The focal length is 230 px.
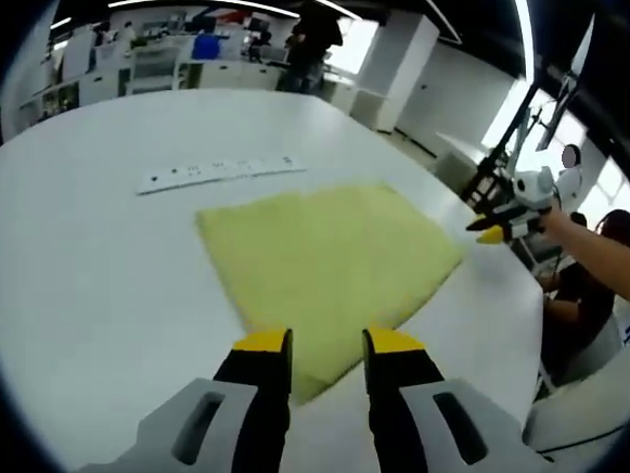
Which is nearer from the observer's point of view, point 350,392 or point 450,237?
point 350,392

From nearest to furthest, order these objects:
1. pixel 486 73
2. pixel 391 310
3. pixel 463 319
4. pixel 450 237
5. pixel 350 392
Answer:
pixel 350 392
pixel 391 310
pixel 463 319
pixel 450 237
pixel 486 73

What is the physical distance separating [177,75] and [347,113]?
2.30 meters

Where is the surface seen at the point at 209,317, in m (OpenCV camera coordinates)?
(-0.088, 0.067, 0.169)

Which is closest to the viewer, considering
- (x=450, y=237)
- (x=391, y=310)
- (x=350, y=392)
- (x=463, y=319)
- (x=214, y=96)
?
(x=350, y=392)

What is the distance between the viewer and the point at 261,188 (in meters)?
0.31

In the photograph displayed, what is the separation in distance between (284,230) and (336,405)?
190 mm

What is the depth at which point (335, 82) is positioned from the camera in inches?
92.01

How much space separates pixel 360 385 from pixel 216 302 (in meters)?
0.14

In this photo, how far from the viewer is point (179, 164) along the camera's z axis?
294 mm

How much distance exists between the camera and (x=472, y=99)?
119.60 inches

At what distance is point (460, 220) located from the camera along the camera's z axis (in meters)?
0.47

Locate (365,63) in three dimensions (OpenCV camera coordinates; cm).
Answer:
(92.9, -331.7, 342.8)

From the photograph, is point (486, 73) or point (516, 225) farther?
point (486, 73)

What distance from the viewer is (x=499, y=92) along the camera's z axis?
8.452 ft

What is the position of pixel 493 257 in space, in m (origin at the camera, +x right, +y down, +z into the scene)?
(0.405, 0.050, 0.407)

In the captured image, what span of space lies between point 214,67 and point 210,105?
5.201 ft

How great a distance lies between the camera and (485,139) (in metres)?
3.15

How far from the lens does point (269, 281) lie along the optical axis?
212 mm

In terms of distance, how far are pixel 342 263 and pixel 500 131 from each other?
466.8cm

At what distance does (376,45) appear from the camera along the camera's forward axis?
3089mm

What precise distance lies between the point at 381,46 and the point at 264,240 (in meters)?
4.65

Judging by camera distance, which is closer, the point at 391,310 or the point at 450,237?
the point at 391,310
